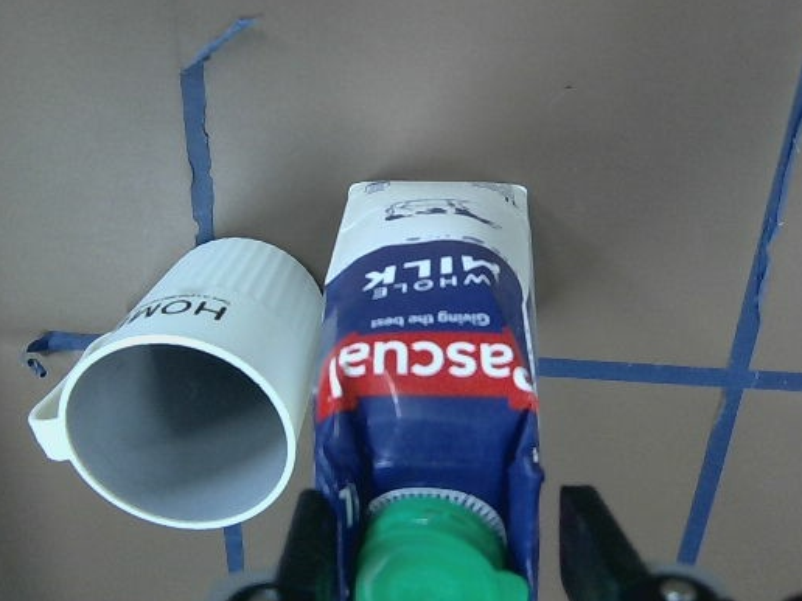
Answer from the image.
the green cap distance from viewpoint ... 5.3 inches
